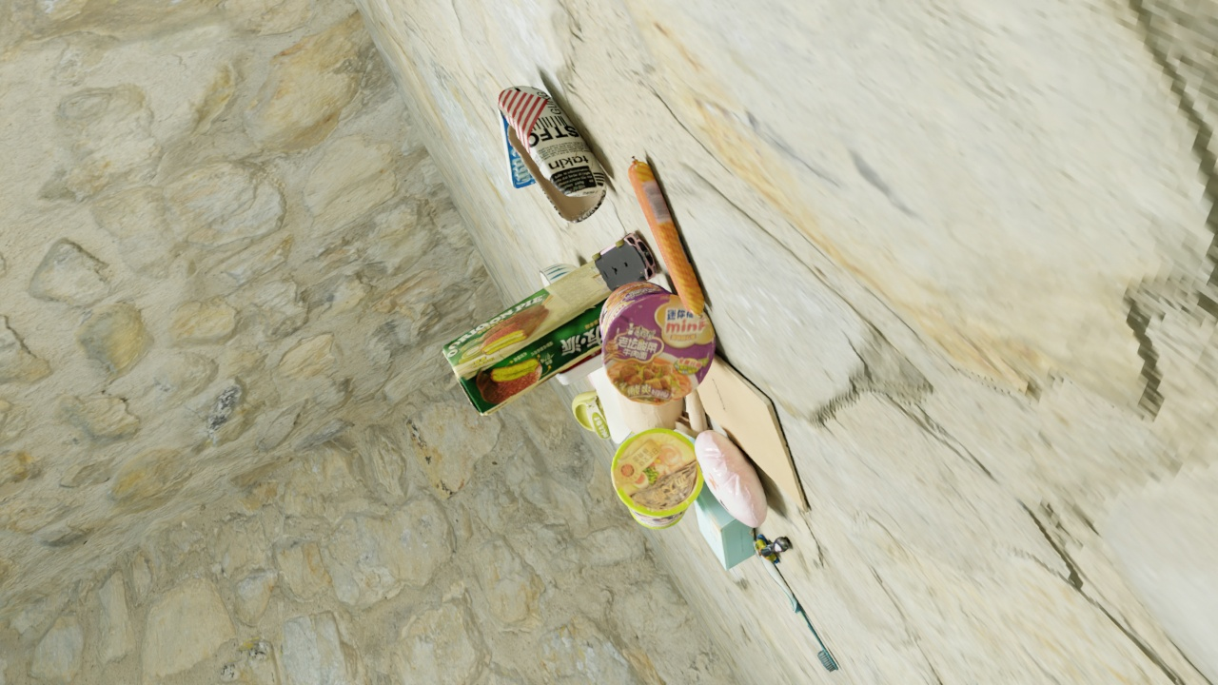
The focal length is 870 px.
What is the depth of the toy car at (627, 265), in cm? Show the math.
Endpoints: (601, 277), (651, 248)
Actual size ≈ 6.2 cm
Size in pixels = √((651 - 601)² + (277 - 248)²) = 58 px
Distance from the camera = focal length × actual size / size in pixels = 870 × 6.2 / 58 = 93.0 cm
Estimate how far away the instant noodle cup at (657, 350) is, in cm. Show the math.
Endpoints: (655, 283), (655, 405)
Actual size ≈ 12.0 cm
Size in pixels = 405 - 283 = 122 px
Distance from the camera = focal length × actual size / size in pixels = 870 × 12.0 / 122 = 85.6 cm
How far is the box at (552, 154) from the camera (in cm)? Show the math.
Endpoints: (499, 94), (594, 212)
Actual size ≈ 16.1 cm
Size in pixels = √((594 - 499)² + (212 - 94)²) = 151 px
Distance from the camera = focal length × actual size / size in pixels = 870 × 16.1 / 151 = 92.8 cm
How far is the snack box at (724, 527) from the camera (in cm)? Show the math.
Endpoints: (702, 487), (747, 559)
Actual size ≈ 11.5 cm
Size in pixels = √((747 - 702)² + (559 - 487)²) = 85 px
Distance from the camera = focal length × actual size / size in pixels = 870 × 11.5 / 85 = 117.7 cm
